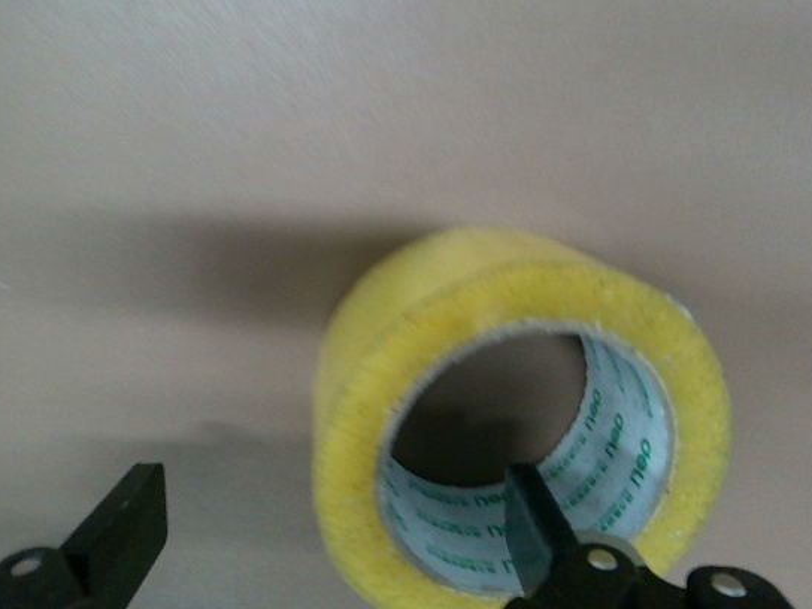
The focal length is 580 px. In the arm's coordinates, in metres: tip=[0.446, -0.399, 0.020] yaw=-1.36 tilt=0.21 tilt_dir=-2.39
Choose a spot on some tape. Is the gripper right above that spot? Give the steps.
Tape: at (635, 467)
Where the gripper would land: (337, 475)
Error right in the image ≈ 0.081 m
Error up in the image ≈ 0.003 m
Image right, in the arm's axes = (cos(yaw), sin(yaw)) = (cos(-1.36), sin(-1.36)) = (0.209, -0.978)
Image up, in the arm's axes = (-sin(yaw), cos(yaw)) = (0.978, 0.209)
Move = error right * image right + error up * image up = 0.081 * (0.209, -0.978) + 0.003 * (0.978, 0.209) = (0.020, -0.079) m
Target = tip + move = (0.446, -0.399) + (0.020, -0.079) = (0.466, -0.478) m
Distance to move = sqrt(0.020^2 + (-0.079)^2) = 0.081 m
Lined up (within 0.02 m)? 0.081 >= 0.02, so no
